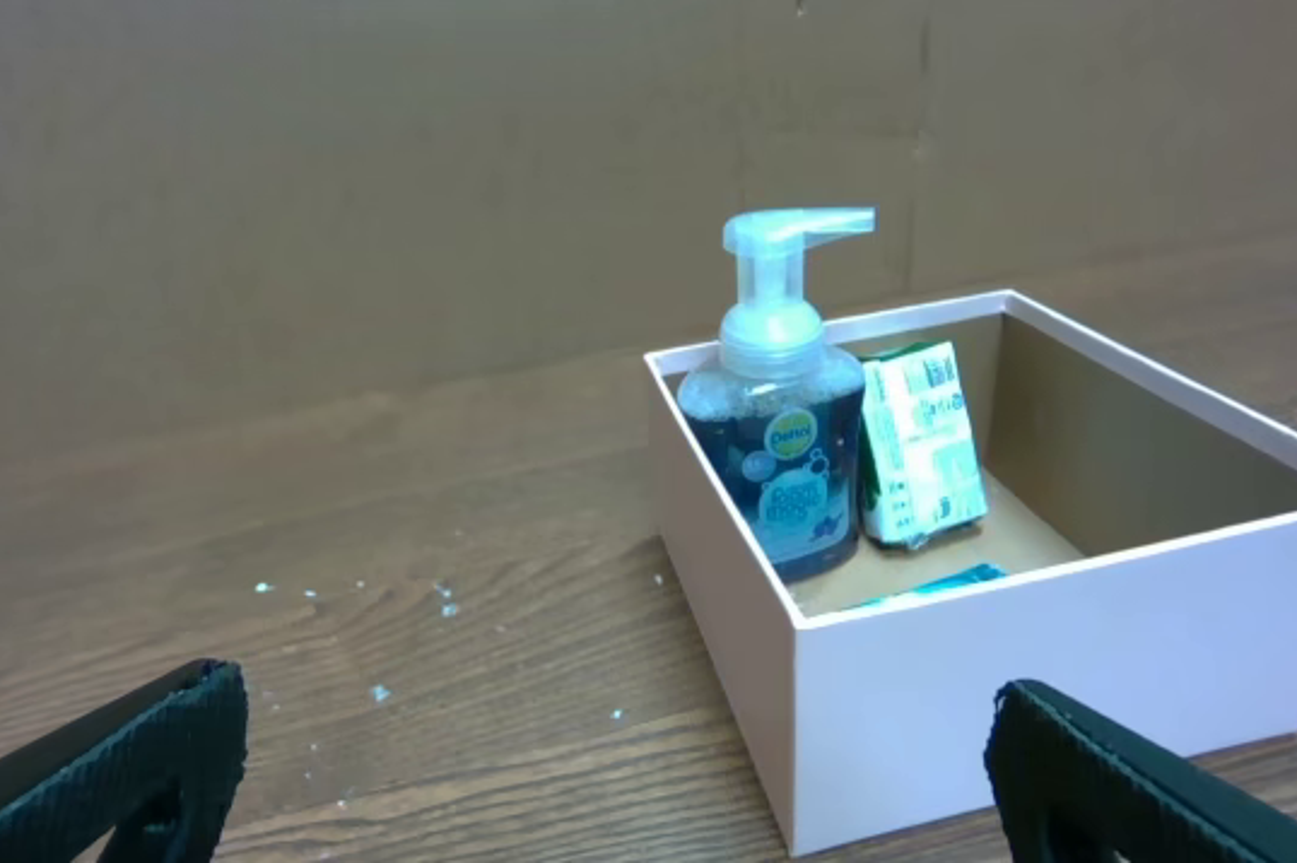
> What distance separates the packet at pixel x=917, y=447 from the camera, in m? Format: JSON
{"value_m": 0.362}
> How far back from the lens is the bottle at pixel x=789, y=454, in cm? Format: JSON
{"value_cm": 32.6}
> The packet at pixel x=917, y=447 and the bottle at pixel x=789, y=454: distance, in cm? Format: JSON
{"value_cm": 7.6}
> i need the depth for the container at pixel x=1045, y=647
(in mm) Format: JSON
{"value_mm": 219}
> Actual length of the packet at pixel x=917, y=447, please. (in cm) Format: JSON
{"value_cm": 9.1}
